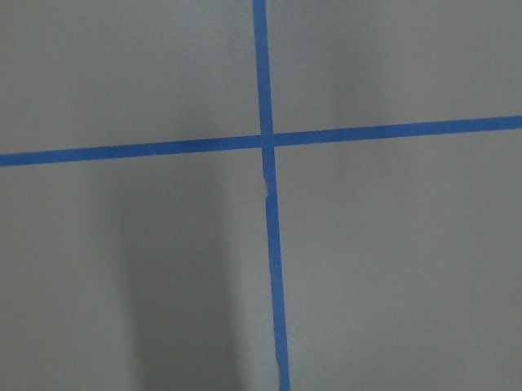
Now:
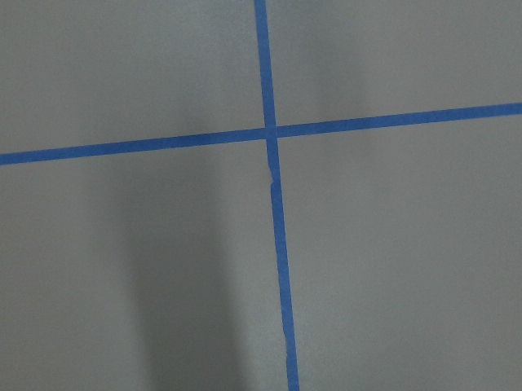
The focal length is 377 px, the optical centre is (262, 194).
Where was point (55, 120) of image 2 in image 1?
[30, 120]
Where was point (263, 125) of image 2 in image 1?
[258, 133]
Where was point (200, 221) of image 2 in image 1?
[187, 236]
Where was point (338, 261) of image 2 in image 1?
[337, 283]
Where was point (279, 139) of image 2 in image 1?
[276, 148]
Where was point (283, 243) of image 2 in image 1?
[278, 261]
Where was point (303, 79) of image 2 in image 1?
[304, 82]
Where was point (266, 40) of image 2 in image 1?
[265, 37]
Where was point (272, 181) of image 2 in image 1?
[267, 194]
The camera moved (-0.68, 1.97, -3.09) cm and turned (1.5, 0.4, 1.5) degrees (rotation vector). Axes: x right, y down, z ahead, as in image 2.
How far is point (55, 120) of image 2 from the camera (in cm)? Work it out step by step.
In image 1: (30, 120)
Lens distortion: small
With the camera's turn undone = (30, 120) rotated by (-1.5, -0.4, -1.5) degrees = (26, 136)
Parallax in x = 26 - 55 = -29 px
Pixels from centre = 26 - 262 = -236 px
Depth = (focal length * move right - pixels from centre * move ahead) / parallax = (377 * (-0.68) - (-236) * (-3.09)) / (-29) = (-256.36 - 729.24) / (-29) = -985.6 / (-29) = 34.0 cm
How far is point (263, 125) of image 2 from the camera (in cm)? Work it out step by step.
In image 1: (258, 133)
Lens distortion: small
With the camera's turn undone = (258, 133) rotated by (-1.5, -0.4, -1.5) degrees = (254, 143)
Parallax in y = 143 - 125 = 18 px
Pixels from centre = 143 - 194 = -51 px
Depth = (focal length * move down - pixels from centre * move ahead) / parallax = (377 * 1.97 - (-51) * (-3.09)) / 18 = (742.69 - 157.59) / 18 = 585.1 / 18 = 32.5 cm
